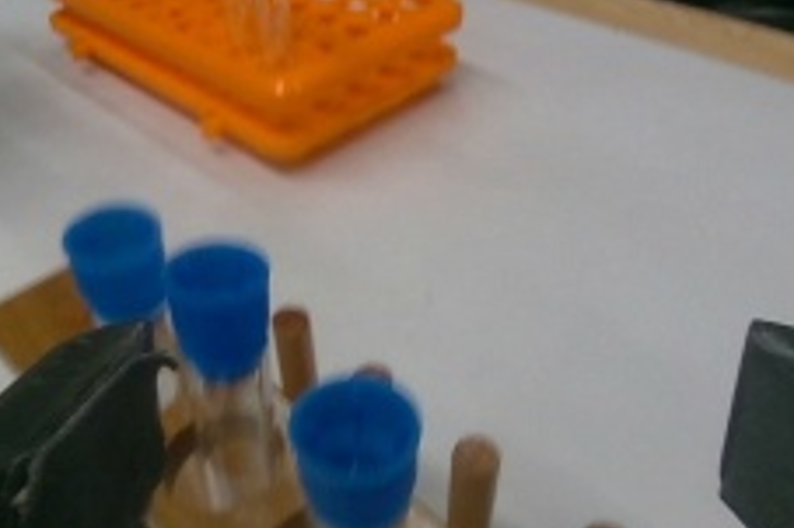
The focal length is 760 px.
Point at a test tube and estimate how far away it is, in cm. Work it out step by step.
Location: (355, 421)
Endpoints: (309, 503), (407, 503)
Size in the image = 407 - 309 = 98 px
Real size: about 1.2 cm
Depth = focal length * real size / size in the image = 760 * 1.2 / 98 = 9.3 cm
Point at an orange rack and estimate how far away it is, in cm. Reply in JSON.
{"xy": [141, 15], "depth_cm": 39.1}
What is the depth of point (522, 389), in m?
0.257
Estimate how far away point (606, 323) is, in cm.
27.6
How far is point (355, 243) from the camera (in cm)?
31.9
